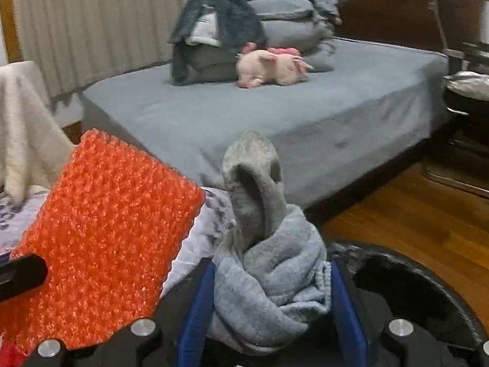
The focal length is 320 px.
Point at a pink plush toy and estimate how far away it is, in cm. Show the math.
Location: (275, 65)
Endpoints: (236, 65), (309, 65)
Size in the image = 309 - 236 = 73 px
True size: about 30.3 cm
Depth = focal length * true size / size in the image = 320 * 30.3 / 73 = 132.8 cm
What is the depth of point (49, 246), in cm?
14.5
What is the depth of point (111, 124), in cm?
128.4
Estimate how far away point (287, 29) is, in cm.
135.6
